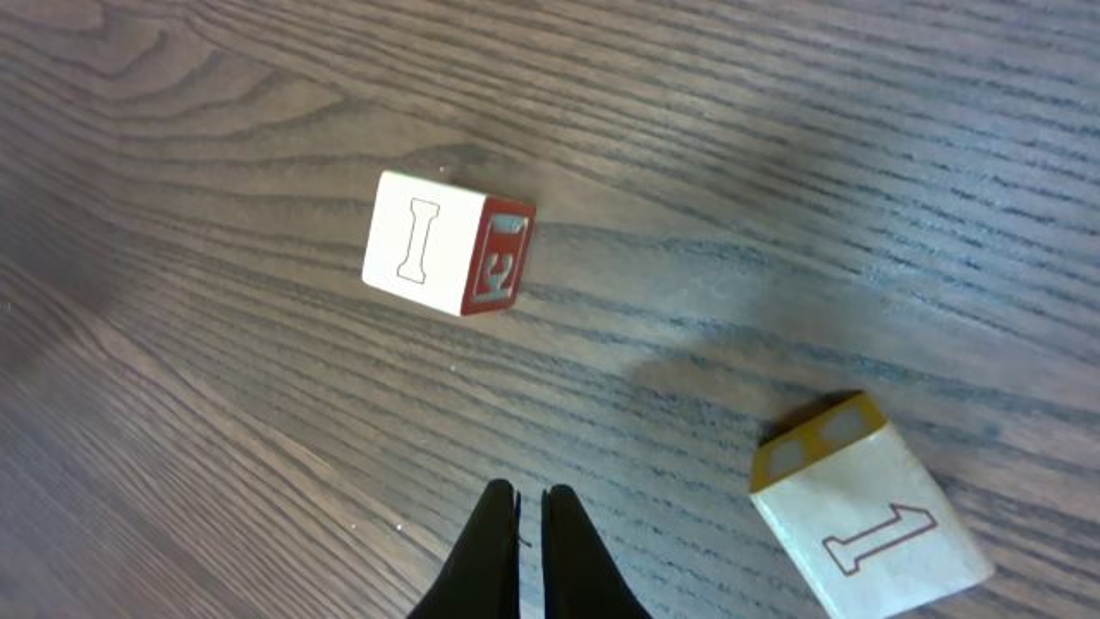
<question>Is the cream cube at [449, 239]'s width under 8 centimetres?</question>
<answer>Yep.</answer>
